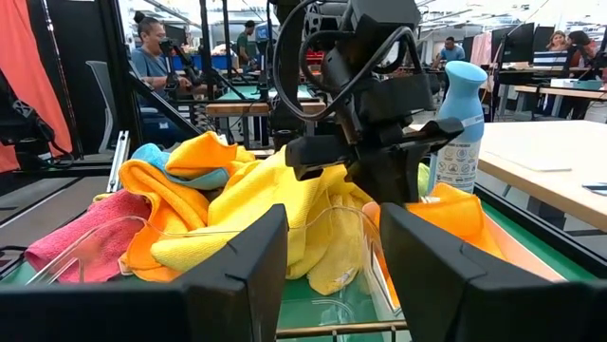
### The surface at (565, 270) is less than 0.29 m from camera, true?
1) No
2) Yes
1) No

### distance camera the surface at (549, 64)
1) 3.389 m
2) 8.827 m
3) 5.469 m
1) 3.389 m

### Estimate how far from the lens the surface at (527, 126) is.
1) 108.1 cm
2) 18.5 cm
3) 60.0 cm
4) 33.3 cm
1) 108.1 cm

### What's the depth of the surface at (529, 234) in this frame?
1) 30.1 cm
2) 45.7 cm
2) 45.7 cm

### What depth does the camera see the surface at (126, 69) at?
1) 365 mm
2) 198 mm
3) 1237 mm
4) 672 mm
4) 672 mm

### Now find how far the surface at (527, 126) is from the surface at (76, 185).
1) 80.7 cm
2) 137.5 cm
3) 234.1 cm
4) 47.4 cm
2) 137.5 cm

